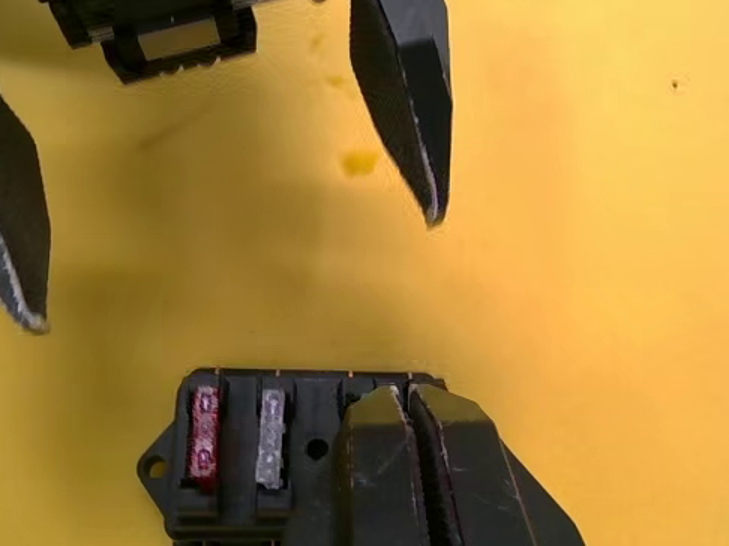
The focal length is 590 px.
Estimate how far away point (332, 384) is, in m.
0.136
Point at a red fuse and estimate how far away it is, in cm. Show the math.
Pixel: (206, 398)
Edges: (200, 487), (205, 385)
Size in the image = √((205 - 200)² + (487 - 385)²) = 102 px
Real size ≈ 2.2 cm
Depth = focal length · real size / size in the image = 590 · 2.2 / 102 = 12.7 cm
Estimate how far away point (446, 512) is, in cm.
6.7
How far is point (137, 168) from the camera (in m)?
0.163
